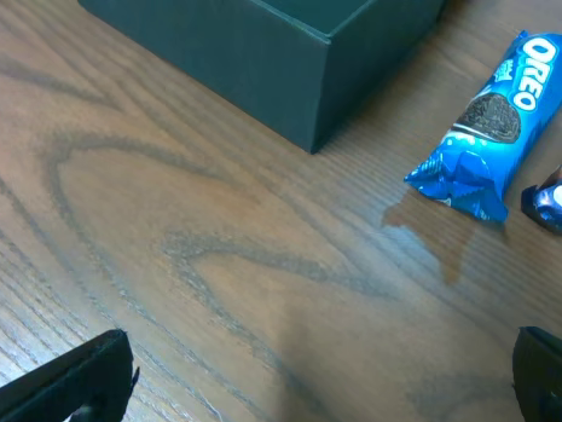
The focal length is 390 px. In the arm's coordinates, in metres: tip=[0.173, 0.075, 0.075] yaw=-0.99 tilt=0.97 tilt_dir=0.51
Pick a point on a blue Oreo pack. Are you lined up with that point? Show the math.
Blue Oreo pack: at (463, 175)
Going straight down, the gripper lands at: (294, 399)
Error right in the picture ≈ 0.083 m
Error up in the picture ≈ 0.106 m
Picture right, in the arm's axes = (cos(yaw), sin(yaw)) = (cos(-0.99), sin(-0.99)) = (0.549, -0.836)
Picture up, in the arm's axes = (-sin(yaw), cos(yaw)) = (0.836, 0.549)
Move = error right × picture right + error up × picture up = 0.083 × (0.549, -0.836) + 0.106 × (0.836, 0.549) = (0.134, -0.011) m
Goal = tip + move = (0.173, 0.075) + (0.134, -0.011) = (0.307, 0.064) m
Length of the move = √(0.134² + (-0.011)²) = 0.134 m
Lined up (within 0.02 m)? 0.134 ≥ 0.02, so no
